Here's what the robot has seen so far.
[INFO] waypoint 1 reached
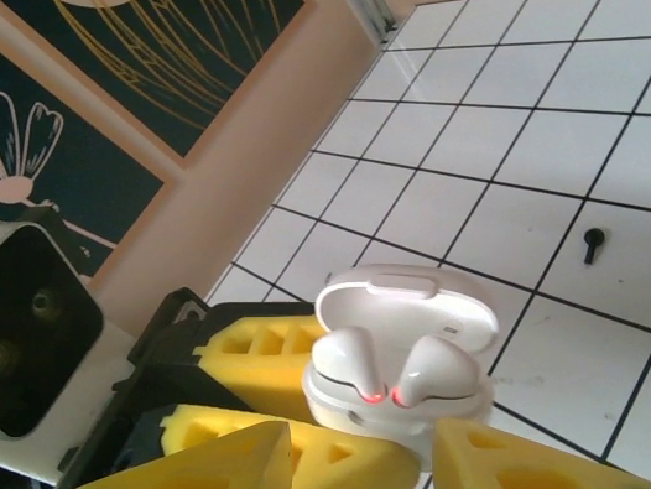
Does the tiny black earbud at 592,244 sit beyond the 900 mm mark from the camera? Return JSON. {"value": false}
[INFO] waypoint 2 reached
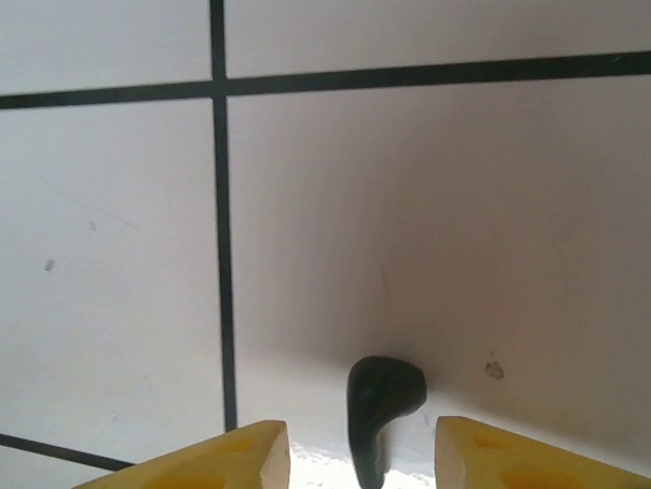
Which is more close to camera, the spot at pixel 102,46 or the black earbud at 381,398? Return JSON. {"value": "black earbud at 381,398"}
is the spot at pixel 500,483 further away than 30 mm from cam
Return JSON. {"value": true}
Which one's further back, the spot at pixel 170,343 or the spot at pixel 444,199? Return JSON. {"value": "spot at pixel 170,343"}
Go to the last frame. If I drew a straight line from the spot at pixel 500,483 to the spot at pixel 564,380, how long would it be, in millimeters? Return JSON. {"value_mm": 37}
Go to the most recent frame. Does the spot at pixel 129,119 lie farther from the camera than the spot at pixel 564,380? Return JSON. {"value": true}
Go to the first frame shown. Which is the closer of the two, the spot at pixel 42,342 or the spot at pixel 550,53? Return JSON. {"value": "spot at pixel 42,342"}
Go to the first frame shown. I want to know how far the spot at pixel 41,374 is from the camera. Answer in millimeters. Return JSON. {"value_mm": 124}
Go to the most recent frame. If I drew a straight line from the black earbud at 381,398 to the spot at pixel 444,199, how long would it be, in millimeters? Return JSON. {"value_mm": 42}
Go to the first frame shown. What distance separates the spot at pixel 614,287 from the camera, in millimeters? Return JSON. {"value_mm": 368}
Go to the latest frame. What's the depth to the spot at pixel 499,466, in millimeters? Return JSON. {"value_mm": 68}
